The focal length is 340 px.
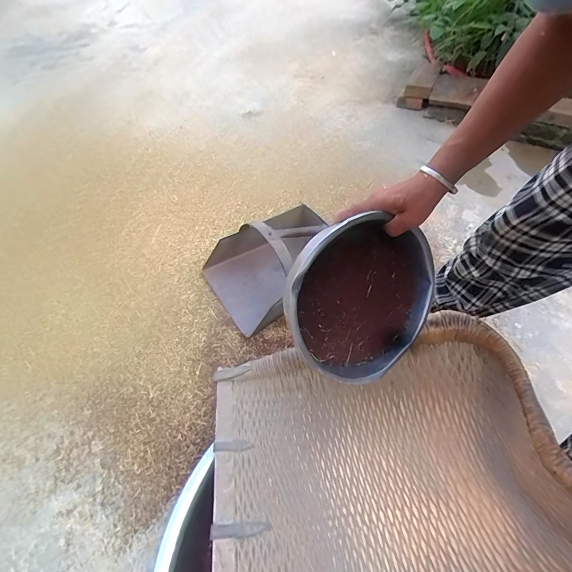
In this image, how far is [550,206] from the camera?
1.659 ft

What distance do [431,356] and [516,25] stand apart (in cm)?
135.8

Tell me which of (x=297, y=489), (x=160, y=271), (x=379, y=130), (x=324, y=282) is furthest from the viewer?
(x=379, y=130)

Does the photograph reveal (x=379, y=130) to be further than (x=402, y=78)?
No

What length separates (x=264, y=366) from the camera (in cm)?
67.5

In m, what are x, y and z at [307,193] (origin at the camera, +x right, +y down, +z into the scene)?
(0.080, -0.348, 1.297)

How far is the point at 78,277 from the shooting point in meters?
1.135

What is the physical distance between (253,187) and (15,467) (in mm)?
1109

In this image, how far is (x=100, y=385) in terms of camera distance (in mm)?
924

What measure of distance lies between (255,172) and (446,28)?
0.951 metres

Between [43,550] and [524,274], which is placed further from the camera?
[43,550]

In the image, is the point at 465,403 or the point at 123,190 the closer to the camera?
the point at 465,403

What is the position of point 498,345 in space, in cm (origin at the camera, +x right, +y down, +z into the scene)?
(36.6, 10.2, 59.0)

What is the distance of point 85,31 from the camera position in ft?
6.970

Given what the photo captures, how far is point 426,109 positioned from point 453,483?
1.552 metres

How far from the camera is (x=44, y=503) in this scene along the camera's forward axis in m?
0.771

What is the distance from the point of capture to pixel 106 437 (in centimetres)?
84.4

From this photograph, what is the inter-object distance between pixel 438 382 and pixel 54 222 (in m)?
1.381

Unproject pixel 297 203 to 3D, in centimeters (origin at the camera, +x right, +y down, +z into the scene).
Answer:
(4.4, -30.7, 127.3)

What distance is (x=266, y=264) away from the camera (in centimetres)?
108.6

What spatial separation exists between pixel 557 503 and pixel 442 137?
55.38 inches

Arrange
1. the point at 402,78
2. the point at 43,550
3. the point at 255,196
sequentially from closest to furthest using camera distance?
the point at 43,550, the point at 255,196, the point at 402,78

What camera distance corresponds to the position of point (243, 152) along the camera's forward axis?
1.479 metres
